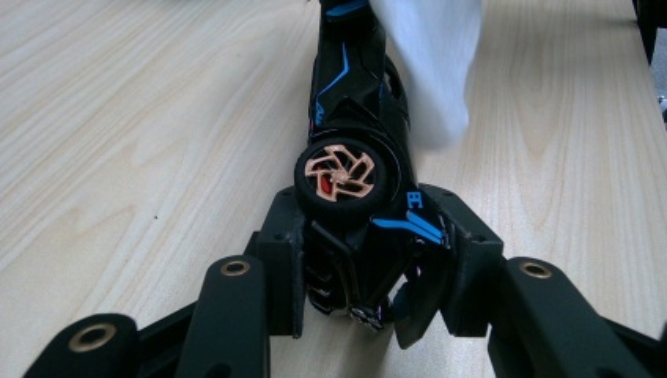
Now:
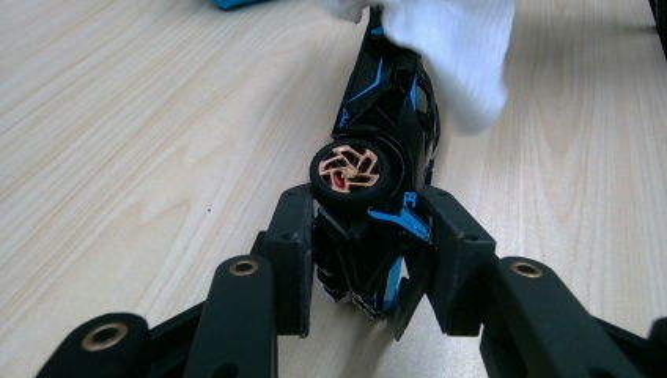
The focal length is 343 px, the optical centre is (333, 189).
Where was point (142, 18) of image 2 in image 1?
out of view
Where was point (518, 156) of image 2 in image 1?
[493, 157]
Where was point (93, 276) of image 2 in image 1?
[16, 295]
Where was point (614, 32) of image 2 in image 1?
[595, 26]
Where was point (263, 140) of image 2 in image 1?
[220, 139]
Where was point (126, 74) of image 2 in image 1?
[71, 63]
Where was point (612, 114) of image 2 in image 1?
[592, 112]
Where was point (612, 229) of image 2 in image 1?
[588, 236]
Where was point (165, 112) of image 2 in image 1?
[113, 106]
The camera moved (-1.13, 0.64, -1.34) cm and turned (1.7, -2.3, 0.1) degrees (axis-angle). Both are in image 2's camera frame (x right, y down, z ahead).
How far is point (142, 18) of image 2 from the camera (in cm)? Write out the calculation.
Match in image 1: out of view, so can't triangulate
Depth by eye ~ 25.5 cm
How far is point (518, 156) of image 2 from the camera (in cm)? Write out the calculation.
Match in image 1: (493, 157)
Lens distortion: small
Corrected for the turn = (493, 157) rotated by (-1.7, 2.3, -0.1) degrees = (510, 166)
Disparity in y = 166 - 156 = 10 px
Pixels from centre = 166 - 189 = -23 px
Depth = (focal length * move down - pixels from centre * move ahead) / disparity = (343 * 0.64 - (-23) * (-1.34)) / 10 = (219.52 - 30.82) / 10 = 188.7 / 10 = 18.9 cm
